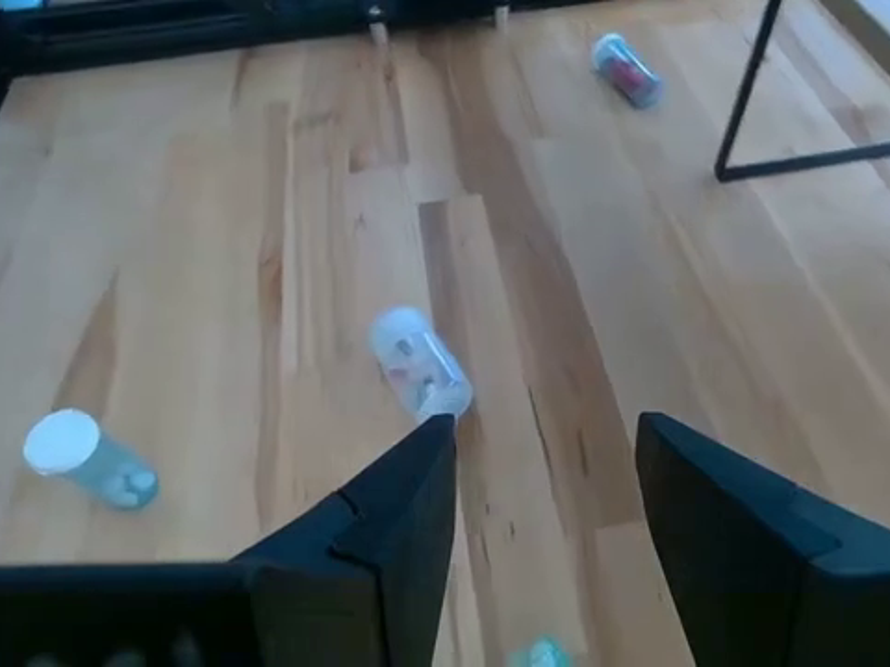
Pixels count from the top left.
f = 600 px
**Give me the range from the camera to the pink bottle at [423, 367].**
About 31.2 cm from the camera.

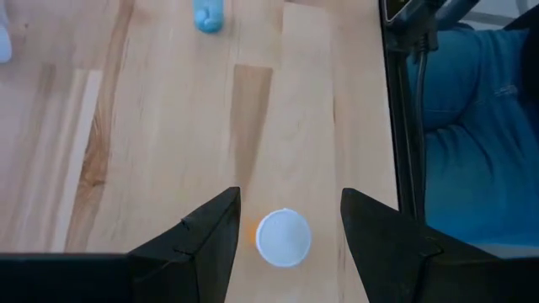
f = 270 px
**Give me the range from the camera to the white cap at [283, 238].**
About 13.0 cm from the camera.

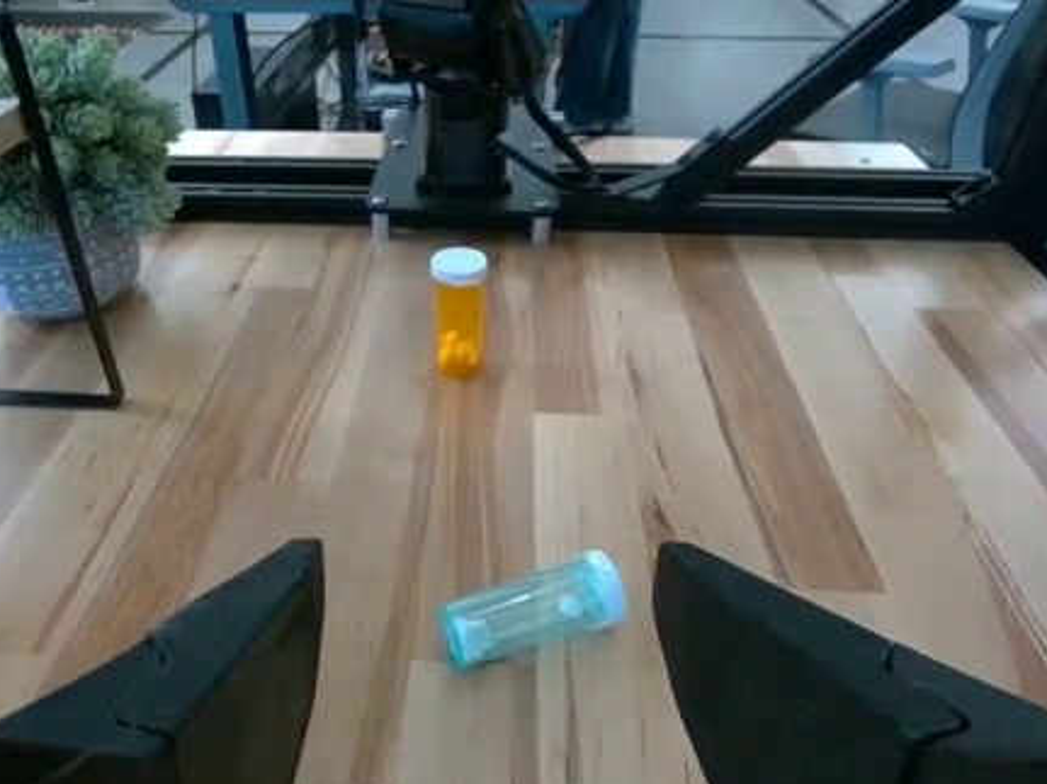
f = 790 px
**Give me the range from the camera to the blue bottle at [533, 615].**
About 27.4 cm from the camera.

